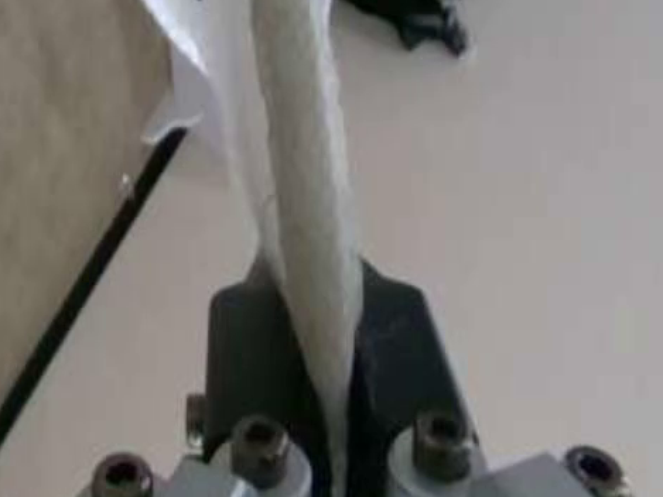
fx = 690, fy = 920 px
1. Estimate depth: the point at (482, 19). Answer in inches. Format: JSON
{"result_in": 86.3}
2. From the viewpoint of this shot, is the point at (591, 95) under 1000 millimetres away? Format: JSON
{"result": false}
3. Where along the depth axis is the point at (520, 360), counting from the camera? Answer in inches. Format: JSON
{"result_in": 71.3}
